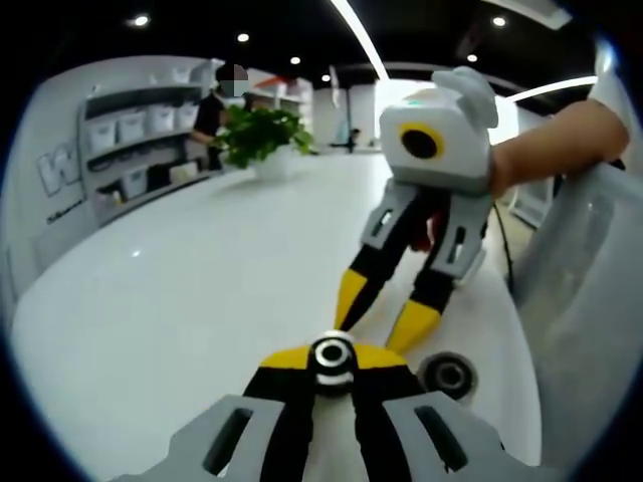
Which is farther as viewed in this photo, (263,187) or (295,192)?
(263,187)

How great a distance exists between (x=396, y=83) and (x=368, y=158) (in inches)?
166.75

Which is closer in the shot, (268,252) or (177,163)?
(268,252)

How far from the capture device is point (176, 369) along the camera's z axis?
0.116m

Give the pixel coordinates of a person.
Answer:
(215, 105)

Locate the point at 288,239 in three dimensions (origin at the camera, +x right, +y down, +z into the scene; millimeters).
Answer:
(-55, -11, 305)

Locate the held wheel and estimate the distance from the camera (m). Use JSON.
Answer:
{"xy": [334, 351], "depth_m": 0.124}

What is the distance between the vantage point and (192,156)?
2143 millimetres

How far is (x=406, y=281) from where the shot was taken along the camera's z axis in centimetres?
20.8

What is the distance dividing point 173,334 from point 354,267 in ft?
0.569

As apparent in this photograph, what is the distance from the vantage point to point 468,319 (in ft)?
0.497

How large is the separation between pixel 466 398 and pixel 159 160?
2815 mm

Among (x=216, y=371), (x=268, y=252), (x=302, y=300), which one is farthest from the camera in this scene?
(x=268, y=252)

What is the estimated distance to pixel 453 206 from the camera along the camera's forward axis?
127mm

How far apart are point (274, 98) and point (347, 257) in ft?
11.604

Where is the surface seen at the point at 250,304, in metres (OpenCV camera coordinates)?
(-0.072, 0.054, 0.188)

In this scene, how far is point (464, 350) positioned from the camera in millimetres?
125

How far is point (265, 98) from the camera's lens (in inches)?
105.11

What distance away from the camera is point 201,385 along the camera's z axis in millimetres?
109
